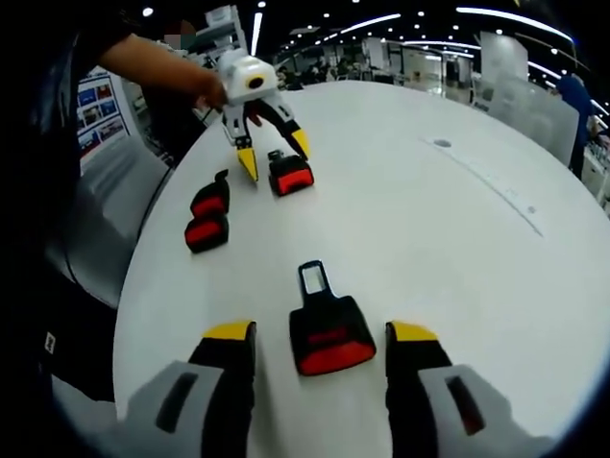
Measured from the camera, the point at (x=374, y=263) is 16.5 cm away.
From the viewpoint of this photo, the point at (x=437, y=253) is 15.6 cm away.
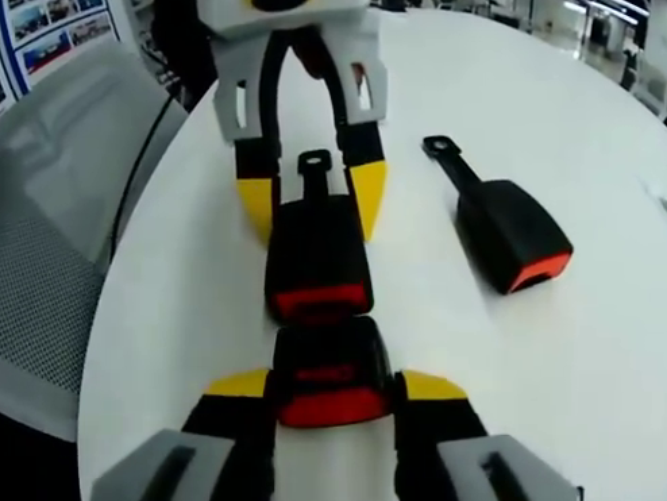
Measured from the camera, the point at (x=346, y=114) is 14.0 cm away.
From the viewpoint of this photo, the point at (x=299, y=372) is 10.2 cm away.
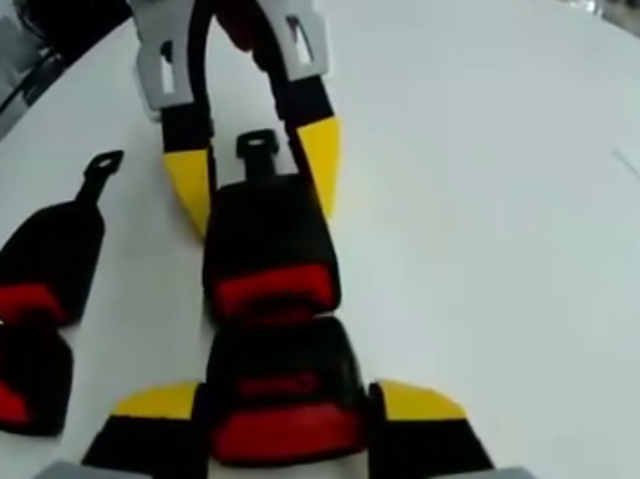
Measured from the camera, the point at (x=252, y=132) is 25.0 cm away.
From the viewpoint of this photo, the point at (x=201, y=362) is 14.0 cm away.
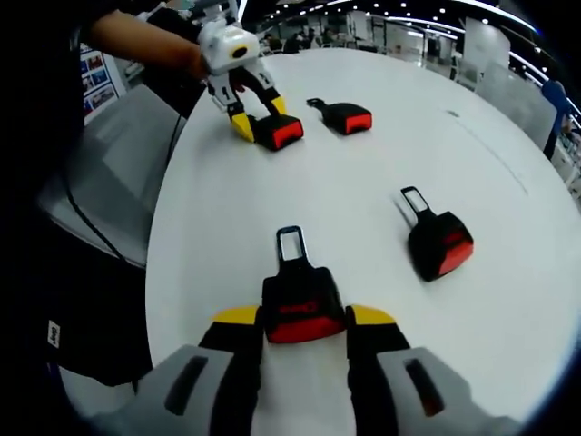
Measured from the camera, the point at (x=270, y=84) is 24.0 cm away.
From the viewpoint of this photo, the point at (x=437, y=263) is 10.7 cm away.
